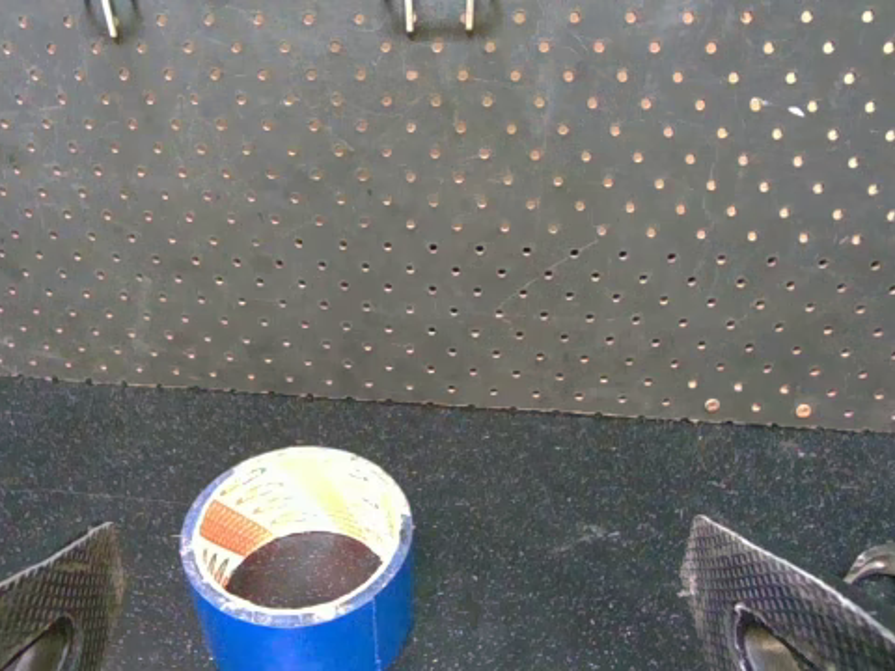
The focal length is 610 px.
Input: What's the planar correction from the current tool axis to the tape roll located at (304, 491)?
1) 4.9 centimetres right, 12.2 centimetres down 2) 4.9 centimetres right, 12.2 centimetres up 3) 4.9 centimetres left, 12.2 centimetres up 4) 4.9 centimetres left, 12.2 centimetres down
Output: 4
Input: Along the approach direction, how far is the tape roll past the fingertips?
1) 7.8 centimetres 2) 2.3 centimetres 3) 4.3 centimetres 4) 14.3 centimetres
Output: 4
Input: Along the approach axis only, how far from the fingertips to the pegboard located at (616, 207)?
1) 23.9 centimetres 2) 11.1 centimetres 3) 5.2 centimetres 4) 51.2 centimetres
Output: 1
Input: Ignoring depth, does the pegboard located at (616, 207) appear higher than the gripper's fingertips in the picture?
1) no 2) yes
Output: 2
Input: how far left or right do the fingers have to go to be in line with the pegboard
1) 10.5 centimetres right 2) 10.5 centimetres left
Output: 1
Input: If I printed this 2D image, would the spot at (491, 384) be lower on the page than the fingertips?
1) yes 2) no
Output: 2
